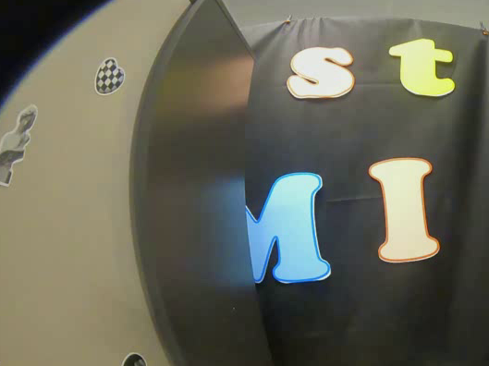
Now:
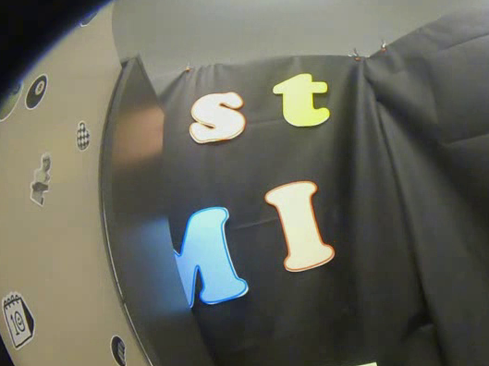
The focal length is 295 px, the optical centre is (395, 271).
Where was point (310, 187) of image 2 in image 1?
[424, 166]
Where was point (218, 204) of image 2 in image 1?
[311, 170]
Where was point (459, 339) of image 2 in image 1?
out of view
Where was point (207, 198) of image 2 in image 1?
[299, 161]
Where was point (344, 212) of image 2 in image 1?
[459, 202]
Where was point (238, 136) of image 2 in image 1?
[344, 95]
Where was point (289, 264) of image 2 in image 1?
[384, 252]
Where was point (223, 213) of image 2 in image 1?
[316, 180]
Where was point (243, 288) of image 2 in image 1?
[324, 271]
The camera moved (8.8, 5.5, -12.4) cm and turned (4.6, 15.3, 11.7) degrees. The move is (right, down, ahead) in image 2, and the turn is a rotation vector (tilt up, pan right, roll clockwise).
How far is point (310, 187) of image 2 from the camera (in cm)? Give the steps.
Same point in image 1: (424, 166)
Lens distortion: too large to triangulate
Depth by eye ≈ 87.3 cm
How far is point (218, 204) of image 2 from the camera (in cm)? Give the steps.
Same point in image 1: (311, 170)
Lens distortion: too large to triangulate
Depth by eye ≈ 73.9 cm
